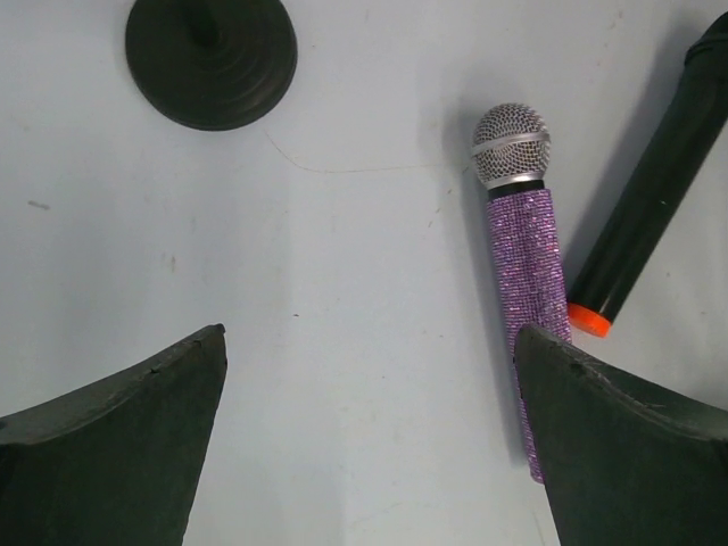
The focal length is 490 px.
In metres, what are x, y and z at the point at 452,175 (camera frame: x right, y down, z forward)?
(0.061, -0.067, 0.336)

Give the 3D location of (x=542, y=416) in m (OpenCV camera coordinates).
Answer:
(0.045, 0.037, 0.124)

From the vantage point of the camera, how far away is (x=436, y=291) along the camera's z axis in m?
0.330

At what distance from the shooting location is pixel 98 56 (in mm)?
326

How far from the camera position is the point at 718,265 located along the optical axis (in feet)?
1.129

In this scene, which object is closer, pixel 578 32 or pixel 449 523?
pixel 449 523

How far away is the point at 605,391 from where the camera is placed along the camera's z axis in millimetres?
90

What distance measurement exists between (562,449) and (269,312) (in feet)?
0.781

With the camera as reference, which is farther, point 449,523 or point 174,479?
point 449,523

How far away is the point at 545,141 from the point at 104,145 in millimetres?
283

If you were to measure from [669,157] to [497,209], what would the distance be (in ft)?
0.396

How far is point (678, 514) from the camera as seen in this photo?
0.224 ft

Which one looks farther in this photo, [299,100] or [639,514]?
[299,100]

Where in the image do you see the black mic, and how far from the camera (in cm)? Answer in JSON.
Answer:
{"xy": [675, 171], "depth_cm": 31.1}

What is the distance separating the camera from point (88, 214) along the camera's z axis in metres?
0.319

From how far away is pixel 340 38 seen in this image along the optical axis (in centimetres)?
33.7

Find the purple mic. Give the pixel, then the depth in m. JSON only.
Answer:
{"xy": [527, 273], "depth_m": 0.300}

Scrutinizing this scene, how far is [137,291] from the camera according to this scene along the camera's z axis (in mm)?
318

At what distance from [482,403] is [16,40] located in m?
0.390
